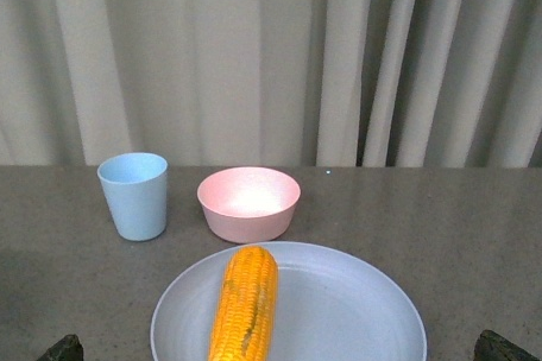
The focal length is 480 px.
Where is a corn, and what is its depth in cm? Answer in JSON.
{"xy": [244, 323], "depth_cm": 36.7}
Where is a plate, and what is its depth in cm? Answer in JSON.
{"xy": [357, 342], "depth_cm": 40.8}
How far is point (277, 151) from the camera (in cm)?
71.9
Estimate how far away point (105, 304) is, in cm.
46.3
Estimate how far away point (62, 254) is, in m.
0.535
